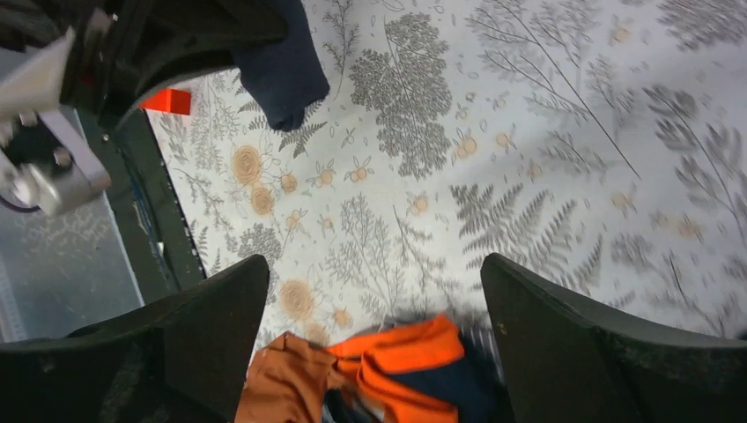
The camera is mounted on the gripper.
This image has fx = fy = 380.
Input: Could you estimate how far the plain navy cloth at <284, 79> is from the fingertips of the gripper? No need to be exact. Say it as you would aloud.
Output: one hundred sixty-seven millimetres
